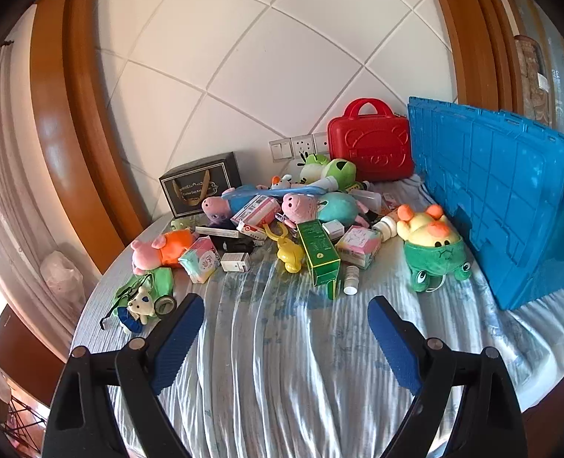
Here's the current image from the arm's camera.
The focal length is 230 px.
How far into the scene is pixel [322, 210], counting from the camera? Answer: ~508 millimeters.
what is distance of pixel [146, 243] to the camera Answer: ~488 millimeters.
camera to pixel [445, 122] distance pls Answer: ~338 millimeters.
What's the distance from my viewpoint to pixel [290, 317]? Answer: ~368 millimeters.
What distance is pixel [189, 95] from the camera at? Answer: ~691 millimeters.
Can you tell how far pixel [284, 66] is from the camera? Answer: ~661 millimeters.
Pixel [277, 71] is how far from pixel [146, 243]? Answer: ~700 millimeters.
